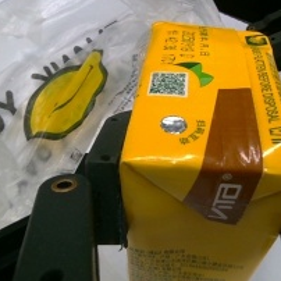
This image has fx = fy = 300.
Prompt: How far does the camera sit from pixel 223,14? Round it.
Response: Approximately 16 in.

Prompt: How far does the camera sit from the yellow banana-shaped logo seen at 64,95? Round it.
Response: Approximately 11 in.

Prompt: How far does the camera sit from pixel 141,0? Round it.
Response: Approximately 12 in.

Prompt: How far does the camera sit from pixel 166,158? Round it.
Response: Approximately 3 in.

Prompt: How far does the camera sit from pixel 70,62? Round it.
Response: Approximately 12 in.

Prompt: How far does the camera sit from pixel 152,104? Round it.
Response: Approximately 3 in.

